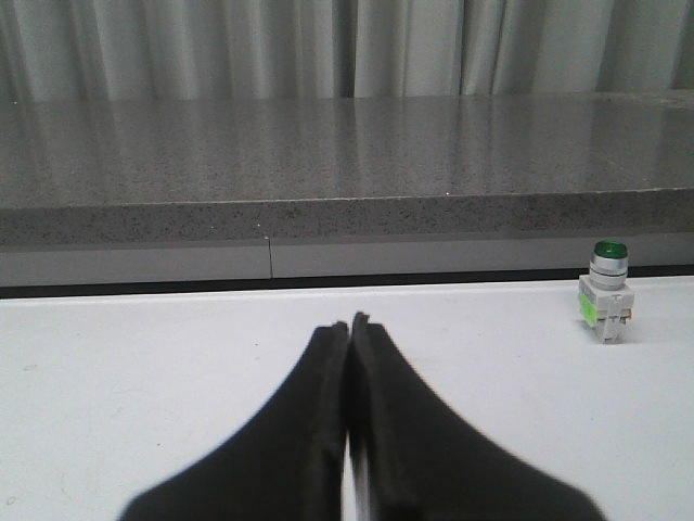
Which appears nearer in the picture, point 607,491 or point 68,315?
point 607,491

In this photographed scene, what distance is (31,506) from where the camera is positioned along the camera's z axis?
30.5cm

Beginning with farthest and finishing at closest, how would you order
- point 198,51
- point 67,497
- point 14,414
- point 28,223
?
point 198,51 > point 28,223 > point 14,414 > point 67,497

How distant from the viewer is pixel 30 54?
0.99 m

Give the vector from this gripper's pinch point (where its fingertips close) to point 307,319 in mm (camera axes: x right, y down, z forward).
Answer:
(-36, 40, 366)

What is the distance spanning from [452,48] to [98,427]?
93.0cm

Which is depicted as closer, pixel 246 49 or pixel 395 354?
pixel 395 354

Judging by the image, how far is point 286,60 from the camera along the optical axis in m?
1.08

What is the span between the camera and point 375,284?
0.54 m

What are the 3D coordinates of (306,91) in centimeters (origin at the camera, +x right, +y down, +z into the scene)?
(-8.5, -30.1, 110.0)

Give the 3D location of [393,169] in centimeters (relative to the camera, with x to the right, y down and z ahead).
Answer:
(4.9, -7.5, 58.2)

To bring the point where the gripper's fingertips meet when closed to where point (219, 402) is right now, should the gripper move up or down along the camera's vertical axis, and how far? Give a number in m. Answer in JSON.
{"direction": "down", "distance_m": 0.084}

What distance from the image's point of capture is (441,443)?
0.07 m

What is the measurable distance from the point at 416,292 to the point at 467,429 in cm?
45.8

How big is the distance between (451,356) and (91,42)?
3.078ft

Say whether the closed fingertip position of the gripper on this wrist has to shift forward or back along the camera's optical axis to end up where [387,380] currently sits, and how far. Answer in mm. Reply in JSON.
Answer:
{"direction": "back", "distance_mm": 31}

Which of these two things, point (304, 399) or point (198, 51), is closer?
point (304, 399)

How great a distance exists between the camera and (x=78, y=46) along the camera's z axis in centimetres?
103.4

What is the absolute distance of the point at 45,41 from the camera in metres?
1.00

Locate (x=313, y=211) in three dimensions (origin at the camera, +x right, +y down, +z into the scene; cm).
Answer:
(-3.2, -2.6, 49.9)

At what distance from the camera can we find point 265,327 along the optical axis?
471mm

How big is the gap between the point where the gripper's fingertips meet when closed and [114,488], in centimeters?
26.8

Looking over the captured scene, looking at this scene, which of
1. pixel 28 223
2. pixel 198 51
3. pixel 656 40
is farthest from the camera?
pixel 656 40

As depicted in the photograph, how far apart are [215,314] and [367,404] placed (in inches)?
16.83

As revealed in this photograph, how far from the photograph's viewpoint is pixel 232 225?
0.50 meters

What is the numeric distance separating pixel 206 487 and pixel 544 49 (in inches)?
47.11

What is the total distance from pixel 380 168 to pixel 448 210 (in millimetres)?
114
